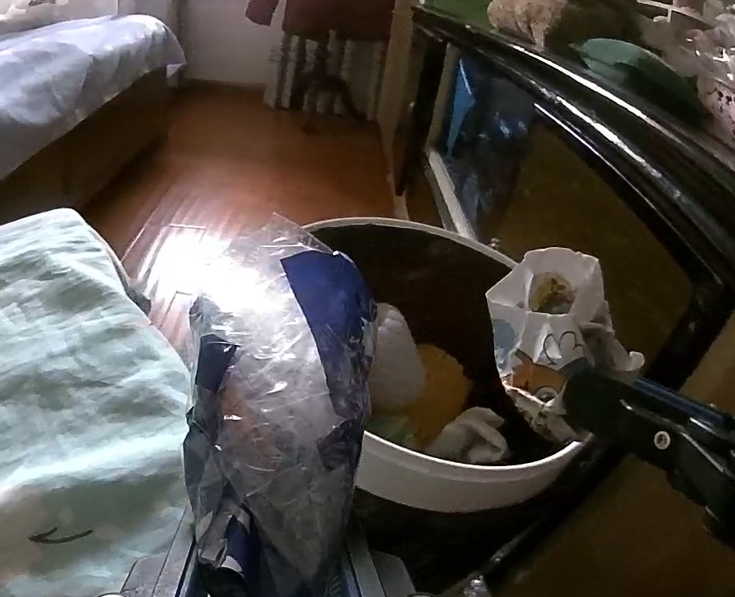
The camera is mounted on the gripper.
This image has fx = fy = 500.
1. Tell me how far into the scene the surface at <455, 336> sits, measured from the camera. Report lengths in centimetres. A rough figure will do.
36cm
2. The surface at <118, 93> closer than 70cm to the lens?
No
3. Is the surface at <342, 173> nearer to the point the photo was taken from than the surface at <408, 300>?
No
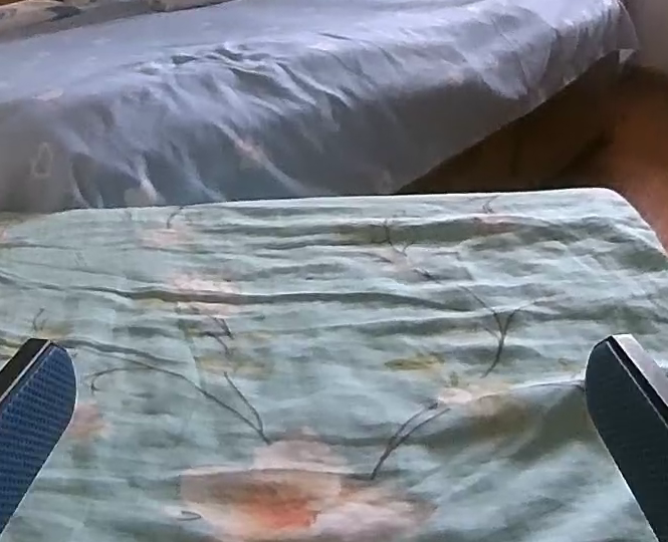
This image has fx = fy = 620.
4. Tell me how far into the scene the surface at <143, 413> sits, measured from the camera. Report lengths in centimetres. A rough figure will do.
33cm
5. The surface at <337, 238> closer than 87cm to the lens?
Yes
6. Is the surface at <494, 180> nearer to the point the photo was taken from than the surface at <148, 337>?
No
